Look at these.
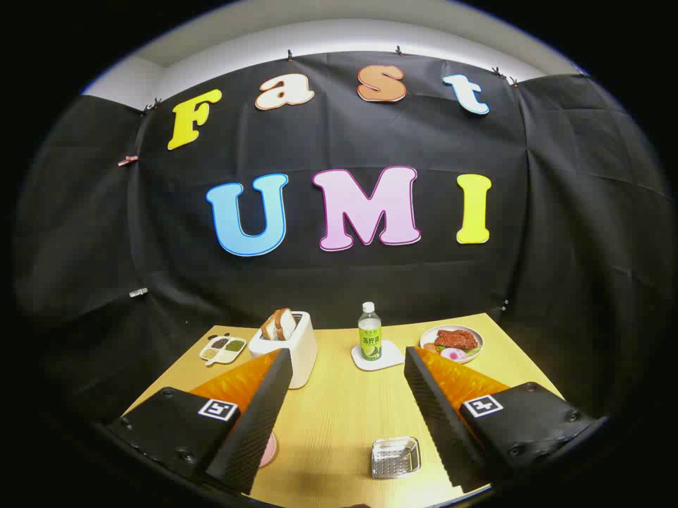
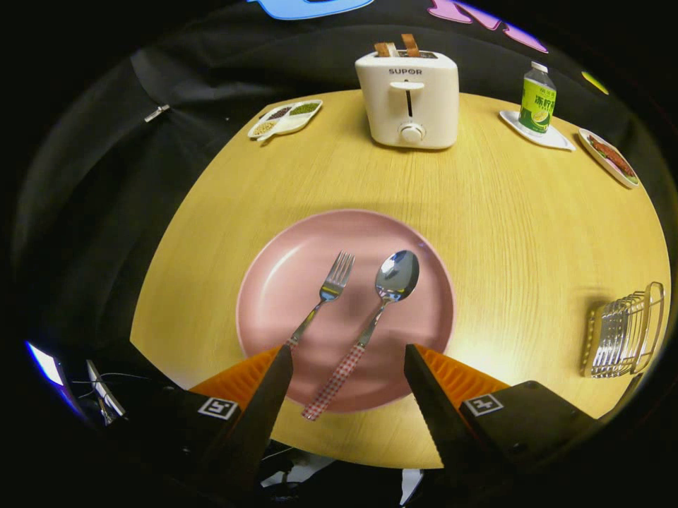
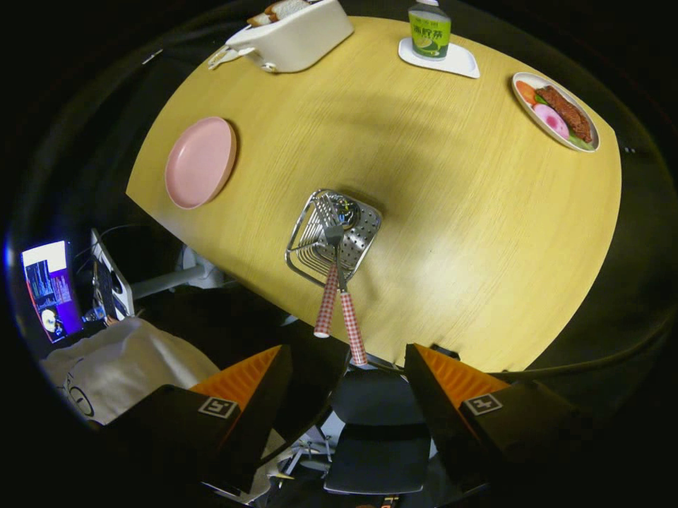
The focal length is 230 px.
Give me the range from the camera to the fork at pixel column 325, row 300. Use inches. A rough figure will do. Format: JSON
{"value_in": 9}

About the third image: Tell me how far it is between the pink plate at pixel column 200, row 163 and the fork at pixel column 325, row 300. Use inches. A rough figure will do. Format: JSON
{"value_in": 16}

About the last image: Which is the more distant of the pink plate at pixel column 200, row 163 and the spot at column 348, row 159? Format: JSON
{"value": "pink plate at pixel column 200, row 163"}

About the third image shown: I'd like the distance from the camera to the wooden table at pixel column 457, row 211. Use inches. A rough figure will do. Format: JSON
{"value_in": 11}

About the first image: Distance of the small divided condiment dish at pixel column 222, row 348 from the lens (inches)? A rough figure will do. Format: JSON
{"value_in": 29}

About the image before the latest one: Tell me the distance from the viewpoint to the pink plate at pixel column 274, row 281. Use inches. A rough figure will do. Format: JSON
{"value_in": 9}

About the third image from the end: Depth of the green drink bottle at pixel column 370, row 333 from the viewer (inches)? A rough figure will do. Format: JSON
{"value_in": 22}

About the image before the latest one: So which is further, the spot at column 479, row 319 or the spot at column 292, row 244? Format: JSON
{"value": "spot at column 292, row 244"}

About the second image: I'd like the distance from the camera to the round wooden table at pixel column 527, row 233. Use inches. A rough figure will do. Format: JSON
{"value_in": 8}

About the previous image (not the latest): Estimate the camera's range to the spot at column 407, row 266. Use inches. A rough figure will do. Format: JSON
{"value_in": 8}

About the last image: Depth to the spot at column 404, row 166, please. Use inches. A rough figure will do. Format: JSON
{"value_in": 11}

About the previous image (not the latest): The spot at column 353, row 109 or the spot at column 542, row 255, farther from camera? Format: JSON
{"value": "spot at column 353, row 109"}

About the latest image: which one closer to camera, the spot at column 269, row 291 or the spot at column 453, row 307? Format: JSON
{"value": "spot at column 453, row 307"}

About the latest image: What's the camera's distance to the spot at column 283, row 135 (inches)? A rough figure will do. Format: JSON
{"value_in": 13}

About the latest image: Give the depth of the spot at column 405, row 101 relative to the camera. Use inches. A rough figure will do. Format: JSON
{"value_in": 10}

